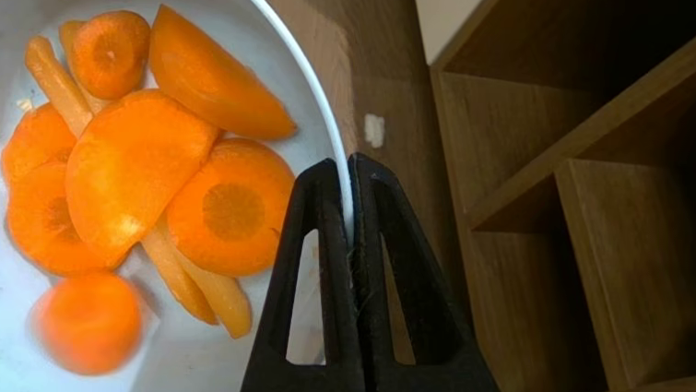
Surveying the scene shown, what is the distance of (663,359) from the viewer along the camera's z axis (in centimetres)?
41.0

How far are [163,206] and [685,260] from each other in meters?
0.426

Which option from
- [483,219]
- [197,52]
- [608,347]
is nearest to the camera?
[197,52]

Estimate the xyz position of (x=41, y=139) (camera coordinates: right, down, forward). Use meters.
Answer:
(-0.085, -0.016, 0.156)

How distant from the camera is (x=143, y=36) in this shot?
0.151 meters

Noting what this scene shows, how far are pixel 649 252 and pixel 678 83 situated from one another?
13.3 cm

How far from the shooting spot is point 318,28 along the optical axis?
0.850 m

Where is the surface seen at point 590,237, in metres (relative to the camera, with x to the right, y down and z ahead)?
(0.171, 0.030, 0.437)

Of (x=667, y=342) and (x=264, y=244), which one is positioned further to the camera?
(x=667, y=342)

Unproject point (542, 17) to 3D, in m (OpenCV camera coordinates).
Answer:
(0.184, -0.171, 0.586)

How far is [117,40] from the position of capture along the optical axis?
5.82 inches

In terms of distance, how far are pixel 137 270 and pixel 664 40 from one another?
609 mm

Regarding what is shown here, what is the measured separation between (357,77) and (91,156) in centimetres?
70.9

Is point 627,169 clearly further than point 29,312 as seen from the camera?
Yes

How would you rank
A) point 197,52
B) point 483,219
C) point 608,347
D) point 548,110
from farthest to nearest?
point 548,110 → point 483,219 → point 608,347 → point 197,52

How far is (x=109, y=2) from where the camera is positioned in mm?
145

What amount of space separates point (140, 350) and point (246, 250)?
0.144ft

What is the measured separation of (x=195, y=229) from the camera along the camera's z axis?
15.1cm

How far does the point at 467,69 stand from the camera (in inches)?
26.43

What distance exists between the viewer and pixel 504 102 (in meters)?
0.683

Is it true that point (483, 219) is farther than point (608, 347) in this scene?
Yes

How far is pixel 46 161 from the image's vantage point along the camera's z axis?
15.7 centimetres

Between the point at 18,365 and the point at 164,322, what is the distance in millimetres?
39
